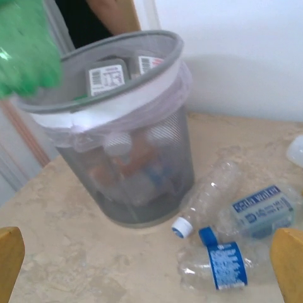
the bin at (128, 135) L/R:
left
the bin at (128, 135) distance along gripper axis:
22.7 centimetres
